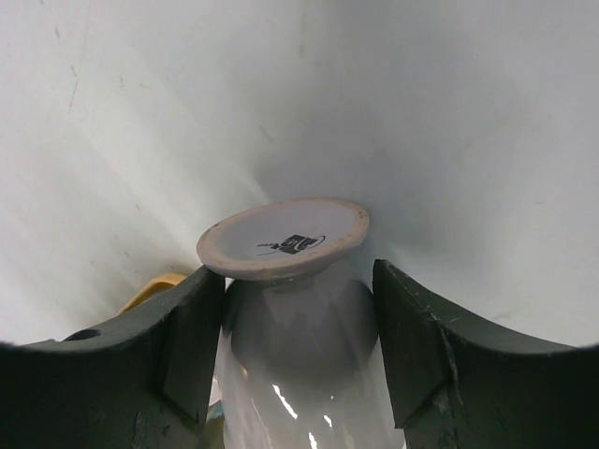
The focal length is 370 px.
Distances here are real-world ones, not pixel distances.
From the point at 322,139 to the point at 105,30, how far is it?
12.6 centimetres

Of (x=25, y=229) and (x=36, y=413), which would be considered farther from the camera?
(x=25, y=229)

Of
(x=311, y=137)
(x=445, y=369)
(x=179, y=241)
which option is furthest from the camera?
(x=179, y=241)

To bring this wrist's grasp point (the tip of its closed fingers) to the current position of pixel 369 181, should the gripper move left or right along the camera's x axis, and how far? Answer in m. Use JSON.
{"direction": "right", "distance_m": 0.028}

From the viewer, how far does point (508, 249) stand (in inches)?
5.47

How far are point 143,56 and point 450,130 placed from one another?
0.480ft

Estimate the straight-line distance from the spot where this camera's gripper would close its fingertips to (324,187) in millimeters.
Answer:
39

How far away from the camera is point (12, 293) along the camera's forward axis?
17.39 inches

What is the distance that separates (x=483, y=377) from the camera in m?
0.060

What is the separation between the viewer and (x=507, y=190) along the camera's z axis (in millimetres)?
129

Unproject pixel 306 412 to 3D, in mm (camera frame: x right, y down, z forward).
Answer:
(1, 65, 127)

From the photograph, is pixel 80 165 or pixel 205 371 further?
pixel 80 165

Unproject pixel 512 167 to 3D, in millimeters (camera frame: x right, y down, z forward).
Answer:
(72, -20, 125)

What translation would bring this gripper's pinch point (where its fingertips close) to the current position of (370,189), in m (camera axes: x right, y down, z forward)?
(0.029, -0.033, 0.004)

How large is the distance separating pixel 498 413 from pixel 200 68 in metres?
0.166

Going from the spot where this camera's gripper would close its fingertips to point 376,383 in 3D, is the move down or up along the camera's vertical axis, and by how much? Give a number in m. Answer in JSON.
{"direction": "down", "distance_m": 0.041}

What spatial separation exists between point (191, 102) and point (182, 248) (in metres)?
0.098

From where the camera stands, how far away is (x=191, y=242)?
0.747 feet

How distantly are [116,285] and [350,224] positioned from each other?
0.791ft

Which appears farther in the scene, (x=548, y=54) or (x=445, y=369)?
(x=548, y=54)

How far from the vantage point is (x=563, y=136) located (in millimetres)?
114

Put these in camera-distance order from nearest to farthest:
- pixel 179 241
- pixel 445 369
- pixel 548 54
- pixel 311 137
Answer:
pixel 445 369 → pixel 548 54 → pixel 311 137 → pixel 179 241

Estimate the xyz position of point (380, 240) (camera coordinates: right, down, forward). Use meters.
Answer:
(0.034, 0.006, 0.164)

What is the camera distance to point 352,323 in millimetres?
131

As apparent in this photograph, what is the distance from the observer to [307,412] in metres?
0.127

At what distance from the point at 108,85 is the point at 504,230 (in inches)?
8.14

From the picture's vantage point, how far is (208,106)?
0.565 ft
